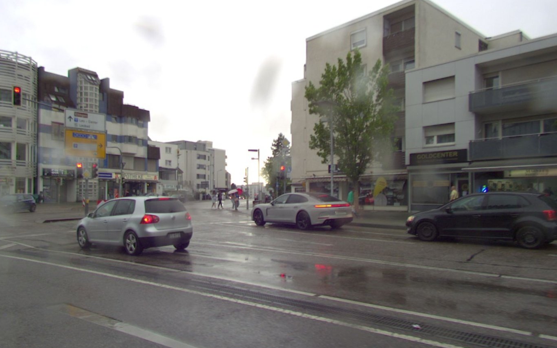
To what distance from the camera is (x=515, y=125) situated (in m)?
25.1

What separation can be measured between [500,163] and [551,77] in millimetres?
4755

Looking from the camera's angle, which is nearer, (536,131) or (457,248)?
(457,248)

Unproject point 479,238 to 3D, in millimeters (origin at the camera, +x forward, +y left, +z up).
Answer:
(11418, -5245, -1683)

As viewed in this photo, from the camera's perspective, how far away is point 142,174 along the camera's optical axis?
6295 cm

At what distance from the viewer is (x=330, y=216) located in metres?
15.1

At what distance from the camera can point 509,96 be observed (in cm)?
2357

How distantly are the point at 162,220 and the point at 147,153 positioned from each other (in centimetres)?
5777

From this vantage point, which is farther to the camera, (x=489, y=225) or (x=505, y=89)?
(x=505, y=89)

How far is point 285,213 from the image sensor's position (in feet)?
54.2

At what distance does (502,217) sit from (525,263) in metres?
3.33

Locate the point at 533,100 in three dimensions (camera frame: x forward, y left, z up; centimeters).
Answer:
(2385, -1354, 380)

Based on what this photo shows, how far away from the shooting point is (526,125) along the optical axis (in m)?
24.7

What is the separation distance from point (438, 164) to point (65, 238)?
2175 cm

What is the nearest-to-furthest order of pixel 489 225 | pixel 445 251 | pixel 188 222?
pixel 445 251 → pixel 188 222 → pixel 489 225

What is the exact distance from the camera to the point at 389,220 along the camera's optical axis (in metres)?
16.2

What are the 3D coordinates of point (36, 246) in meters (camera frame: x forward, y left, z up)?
(10.85, 6.96, -2.02)

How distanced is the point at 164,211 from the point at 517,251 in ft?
25.8

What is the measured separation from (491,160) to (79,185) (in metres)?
47.9

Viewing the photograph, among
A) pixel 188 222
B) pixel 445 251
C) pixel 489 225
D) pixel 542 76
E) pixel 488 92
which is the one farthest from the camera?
pixel 488 92

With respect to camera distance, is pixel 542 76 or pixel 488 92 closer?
pixel 542 76

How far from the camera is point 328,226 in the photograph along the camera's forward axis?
15.1 meters

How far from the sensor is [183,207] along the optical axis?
1037cm
